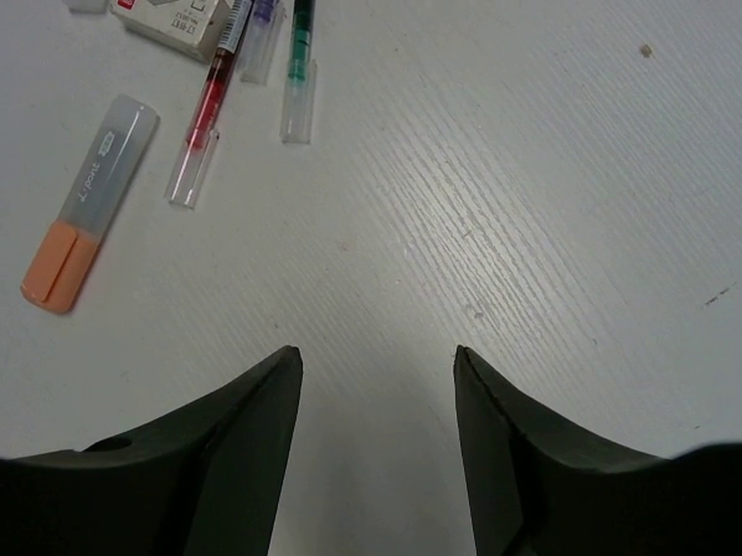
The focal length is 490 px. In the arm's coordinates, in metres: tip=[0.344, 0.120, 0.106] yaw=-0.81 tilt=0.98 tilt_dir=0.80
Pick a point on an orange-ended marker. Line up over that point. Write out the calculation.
Orange-ended marker: at (87, 205)
Spot straight below the gripper: (396, 356)
Error right in the image ≈ -0.157 m
Error up in the image ≈ 0.075 m
Image right, in the arm's axes = (cos(yaw), sin(yaw)) = (cos(-0.81), sin(-0.81)) = (0.689, -0.724)
Image up, in the arm's axes = (-sin(yaw), cos(yaw)) = (0.724, 0.689)
Move = error right × image right + error up × image up = -0.157 × (0.689, -0.724) + 0.075 × (0.724, 0.689) = (-0.054, 0.165) m
Goal = tip + move = (0.344, 0.120) + (-0.054, 0.165) = (0.290, 0.285) m
Length of the move = √((-0.054)² + 0.165²) = 0.174 m
Lined up already (within 0.02 m)? 0.174 ≥ 0.02, so no
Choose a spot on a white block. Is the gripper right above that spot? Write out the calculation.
White block: at (169, 24)
Spot straight below the gripper: (396, 356)
Error right in the image ≈ -0.116 m
Error up in the image ≈ 0.168 m
Image right, in the arm's axes = (cos(yaw), sin(yaw)) = (cos(-0.81), sin(-0.81)) = (0.689, -0.724)
Image up, in the arm's axes = (-sin(yaw), cos(yaw)) = (0.724, 0.689)
Move = error right × image right + error up × image up = -0.116 × (0.689, -0.724) + 0.168 × (0.724, 0.689) = (0.042, 0.200) m
Goal = tip + move = (0.344, 0.120) + (0.042, 0.200) = (0.386, 0.320) m
Length of the move = √(0.042² + 0.200²) = 0.204 m
Lined up (within 0.02 m)? 0.204 ≥ 0.02, so no
